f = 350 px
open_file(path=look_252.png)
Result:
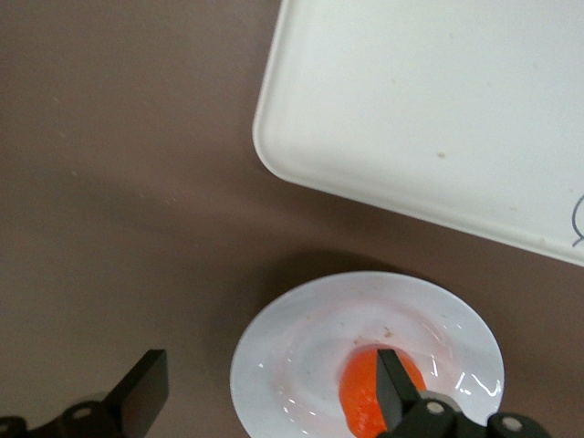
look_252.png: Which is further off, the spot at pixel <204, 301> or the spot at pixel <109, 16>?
the spot at pixel <204, 301>
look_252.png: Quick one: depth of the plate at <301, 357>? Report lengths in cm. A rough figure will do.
32 centimetres
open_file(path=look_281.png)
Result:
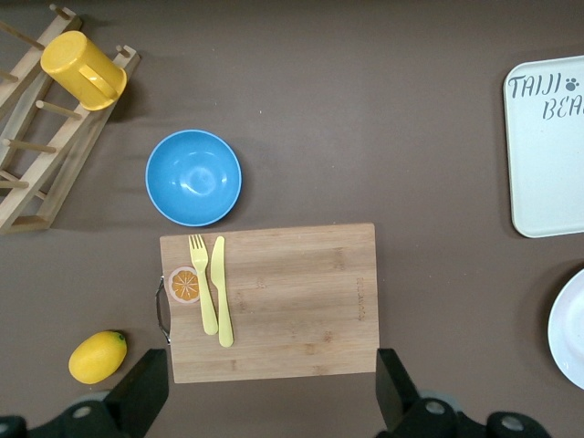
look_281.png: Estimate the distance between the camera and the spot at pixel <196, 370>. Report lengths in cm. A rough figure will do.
56 centimetres
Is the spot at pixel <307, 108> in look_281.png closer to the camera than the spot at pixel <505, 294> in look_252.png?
no
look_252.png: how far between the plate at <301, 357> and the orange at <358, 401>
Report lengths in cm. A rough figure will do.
6 centimetres
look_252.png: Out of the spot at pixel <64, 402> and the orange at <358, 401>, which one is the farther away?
the spot at pixel <64, 402>
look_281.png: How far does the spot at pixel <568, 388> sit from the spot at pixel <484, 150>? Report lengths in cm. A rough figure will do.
41 centimetres
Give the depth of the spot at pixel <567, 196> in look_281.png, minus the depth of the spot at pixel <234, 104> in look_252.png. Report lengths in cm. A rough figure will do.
29 centimetres
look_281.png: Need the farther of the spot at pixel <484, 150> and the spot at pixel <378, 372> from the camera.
the spot at pixel <484, 150>
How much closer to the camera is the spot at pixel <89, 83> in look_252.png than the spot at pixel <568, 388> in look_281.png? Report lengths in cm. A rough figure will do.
32 centimetres
